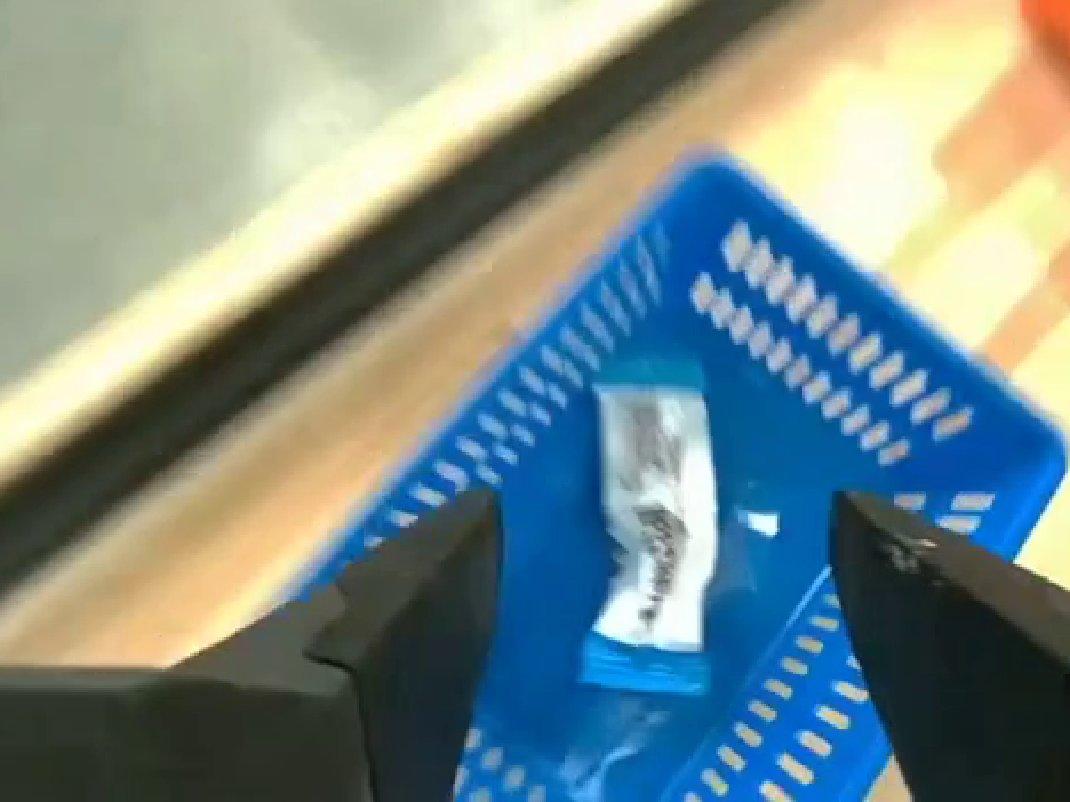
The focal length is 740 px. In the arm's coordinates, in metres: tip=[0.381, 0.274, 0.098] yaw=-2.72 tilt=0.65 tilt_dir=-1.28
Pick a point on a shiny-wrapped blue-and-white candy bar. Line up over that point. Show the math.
Shiny-wrapped blue-and-white candy bar: at (655, 535)
Going straight down, the gripper lands at: (607, 571)
Error right in the picture ≈ 0.012 m
Error up in the picture ≈ 0.009 m
Picture right, in the arm's axes = (cos(yaw), sin(yaw)) = (cos(-2.72), sin(-2.72)) = (-0.912, -0.409)
Picture up, in the arm's axes = (-sin(yaw), cos(yaw)) = (0.409, -0.912)
Move = error right × picture right + error up × picture up = 0.012 × (-0.912, -0.409) + 0.009 × (0.409, -0.912) = (-0.007, -0.013) m
Target = tip + move = (0.381, 0.274) + (-0.007, -0.013) = (0.374, 0.261) m
Length of the move = √((-0.007)² + (-0.013)²) = 0.015 m
Lined up to begin with (within 0.02 m)? 0.015 < 0.02, so yes
